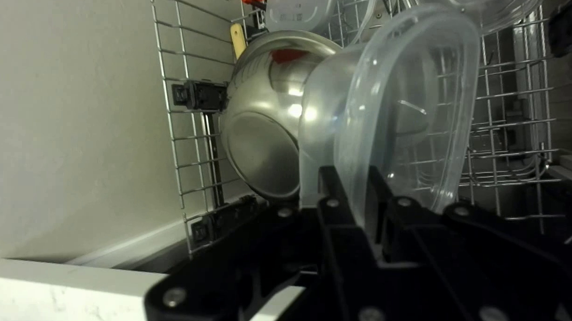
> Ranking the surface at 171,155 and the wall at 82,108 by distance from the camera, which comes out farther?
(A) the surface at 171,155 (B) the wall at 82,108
A
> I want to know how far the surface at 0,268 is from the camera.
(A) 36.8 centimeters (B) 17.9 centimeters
A
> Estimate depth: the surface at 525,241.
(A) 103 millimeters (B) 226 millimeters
A
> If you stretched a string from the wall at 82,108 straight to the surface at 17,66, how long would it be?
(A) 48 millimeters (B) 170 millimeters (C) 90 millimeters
C
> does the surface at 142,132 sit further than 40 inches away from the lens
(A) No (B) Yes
A
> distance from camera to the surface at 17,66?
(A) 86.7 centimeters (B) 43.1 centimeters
B
